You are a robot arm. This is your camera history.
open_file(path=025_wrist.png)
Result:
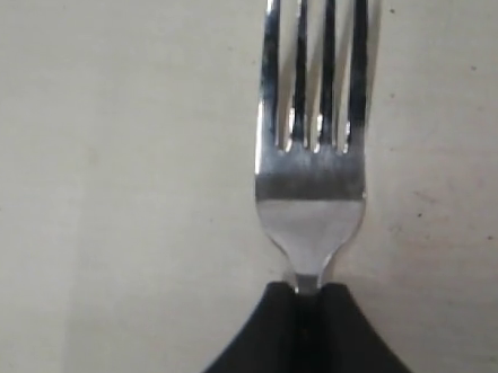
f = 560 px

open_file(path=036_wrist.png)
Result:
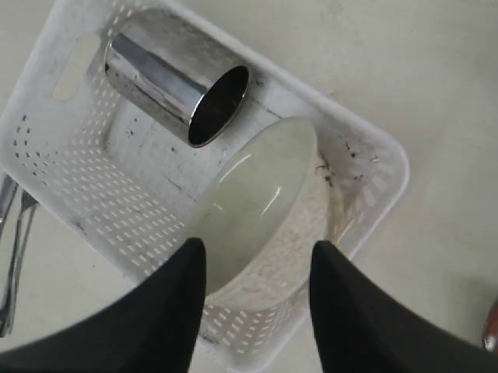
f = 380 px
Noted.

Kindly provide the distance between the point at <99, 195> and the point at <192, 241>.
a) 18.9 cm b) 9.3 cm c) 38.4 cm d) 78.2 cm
a

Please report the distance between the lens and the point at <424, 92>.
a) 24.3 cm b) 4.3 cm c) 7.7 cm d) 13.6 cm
a

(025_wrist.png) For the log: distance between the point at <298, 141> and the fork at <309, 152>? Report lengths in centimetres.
0.4 cm

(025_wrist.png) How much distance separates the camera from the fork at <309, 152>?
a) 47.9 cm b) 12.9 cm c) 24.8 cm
b

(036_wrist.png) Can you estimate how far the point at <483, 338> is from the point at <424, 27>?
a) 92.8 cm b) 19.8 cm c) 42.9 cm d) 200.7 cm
b

